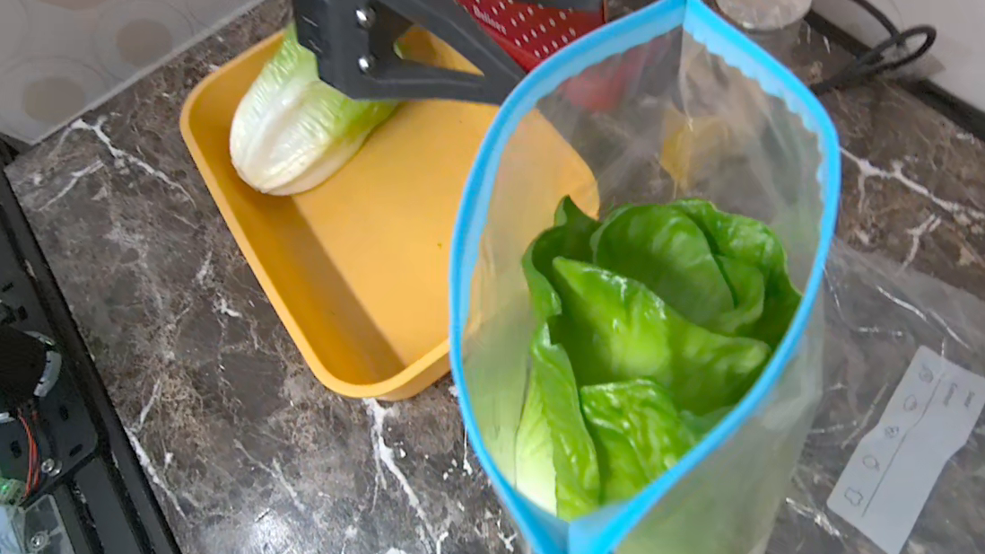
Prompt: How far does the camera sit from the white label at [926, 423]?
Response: Depth: 44.0 centimetres.

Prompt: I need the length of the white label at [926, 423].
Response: 14.0 centimetres end to end.

